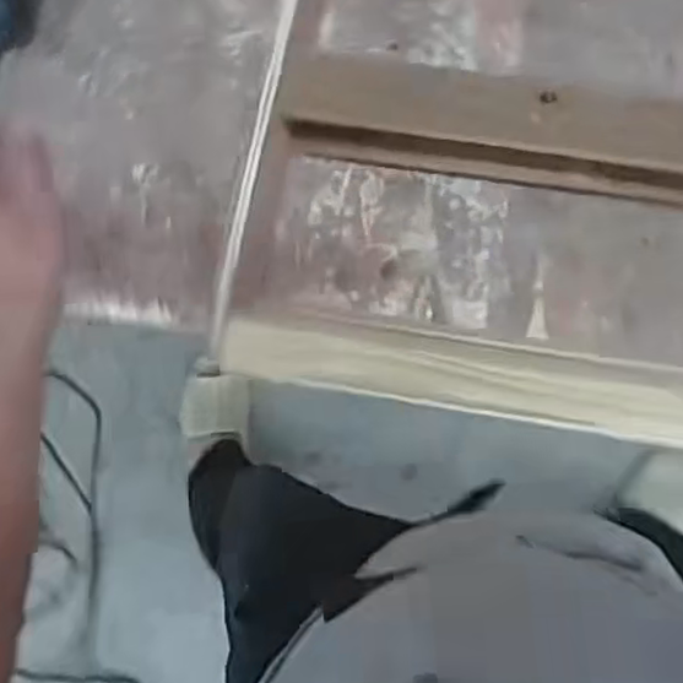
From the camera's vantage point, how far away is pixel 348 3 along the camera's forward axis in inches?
25.70

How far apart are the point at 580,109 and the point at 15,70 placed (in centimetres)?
43.7

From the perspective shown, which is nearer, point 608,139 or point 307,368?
point 608,139

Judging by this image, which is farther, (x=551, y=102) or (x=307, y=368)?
(x=307, y=368)

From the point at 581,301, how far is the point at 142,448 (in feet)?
3.15

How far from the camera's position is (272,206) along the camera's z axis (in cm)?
65.2

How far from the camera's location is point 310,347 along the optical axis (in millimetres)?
563

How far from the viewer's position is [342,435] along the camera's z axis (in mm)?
1427

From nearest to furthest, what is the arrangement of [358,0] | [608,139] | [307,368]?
[608,139] → [307,368] → [358,0]

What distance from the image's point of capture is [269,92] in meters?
0.51

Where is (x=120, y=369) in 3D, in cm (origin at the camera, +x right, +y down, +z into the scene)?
(-36.2, 3.6, 141.8)

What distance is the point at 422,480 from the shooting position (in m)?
1.45

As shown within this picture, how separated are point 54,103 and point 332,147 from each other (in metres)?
0.25

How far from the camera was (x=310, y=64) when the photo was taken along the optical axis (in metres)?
0.53

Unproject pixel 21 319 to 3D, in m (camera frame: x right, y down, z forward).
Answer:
(-0.174, -0.015, 0.464)

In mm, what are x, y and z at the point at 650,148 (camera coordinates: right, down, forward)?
(184, -117, 497)

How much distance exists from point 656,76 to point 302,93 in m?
0.30

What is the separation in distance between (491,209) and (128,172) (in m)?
0.29

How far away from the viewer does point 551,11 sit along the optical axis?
0.65 meters

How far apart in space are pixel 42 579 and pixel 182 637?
9.34 inches

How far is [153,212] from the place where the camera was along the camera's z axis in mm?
660

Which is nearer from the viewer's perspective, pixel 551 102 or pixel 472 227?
pixel 551 102

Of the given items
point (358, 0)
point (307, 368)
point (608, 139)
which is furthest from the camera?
point (358, 0)
